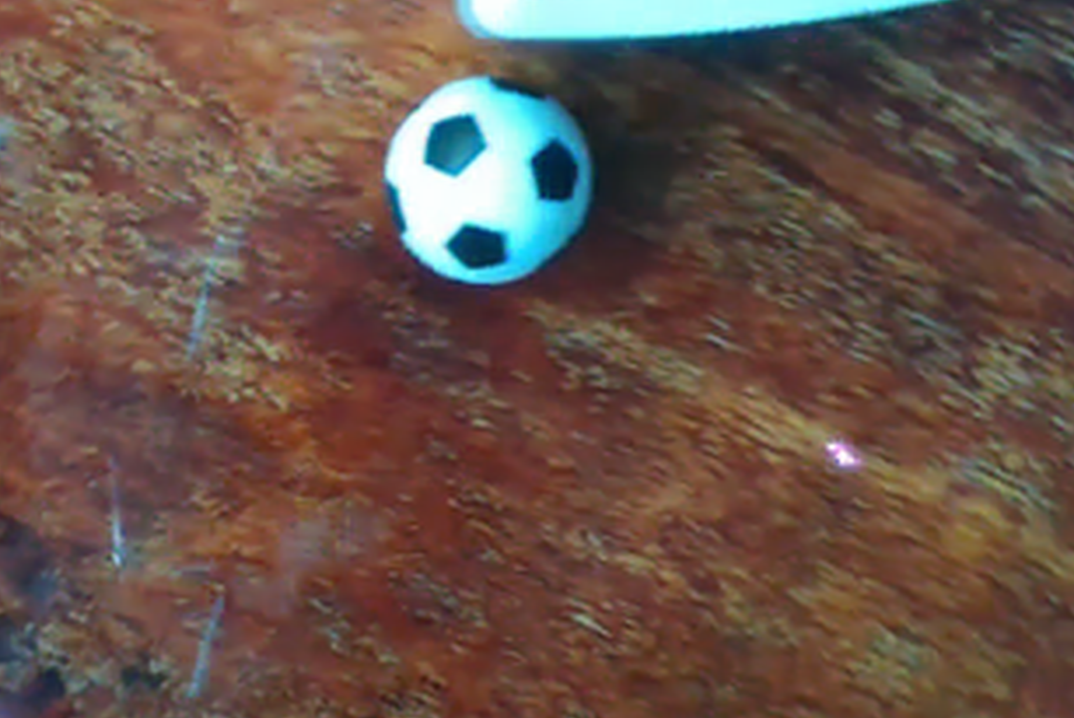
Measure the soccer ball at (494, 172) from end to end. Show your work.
Actual span ~ 3.5 cm
Edge pixels: (414, 253), (562, 105)
Span in the image = sqrt((562 - 414)**2 + (253 - 105)**2) = 209 px
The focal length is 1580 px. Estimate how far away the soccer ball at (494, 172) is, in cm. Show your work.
Distance from the camera = focal length * actual span / span in the image = 1580 * 3.5 / 209 = 26.5 cm
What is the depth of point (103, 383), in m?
0.304
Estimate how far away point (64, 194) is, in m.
0.297
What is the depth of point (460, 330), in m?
0.299
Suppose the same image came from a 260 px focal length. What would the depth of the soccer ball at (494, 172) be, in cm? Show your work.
Distance from the camera = focal length * actual span / span in the image = 260 * 3.5 / 209 = 4.4 cm
